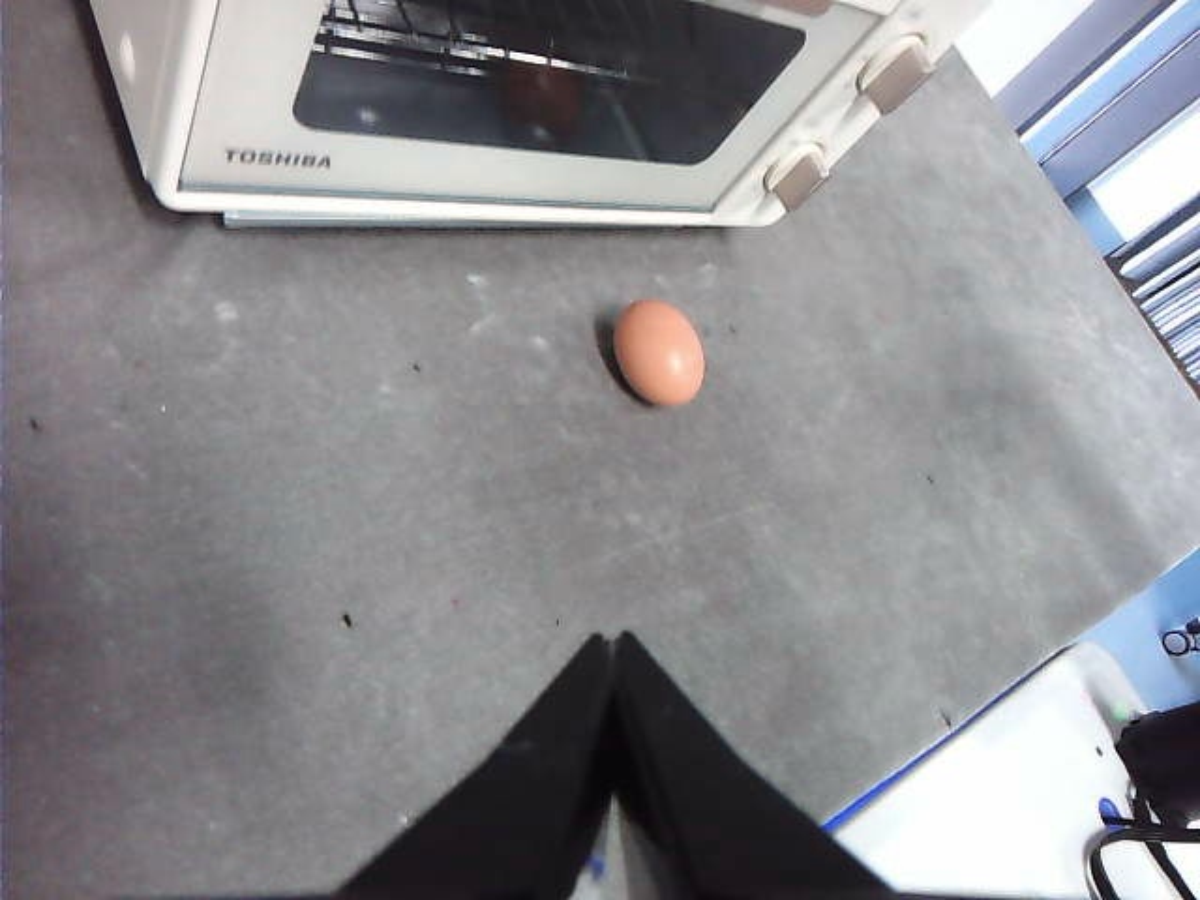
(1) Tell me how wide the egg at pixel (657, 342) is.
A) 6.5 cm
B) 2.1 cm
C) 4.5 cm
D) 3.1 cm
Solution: C) 4.5 cm
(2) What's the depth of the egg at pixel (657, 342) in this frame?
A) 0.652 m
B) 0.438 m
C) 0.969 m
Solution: B) 0.438 m
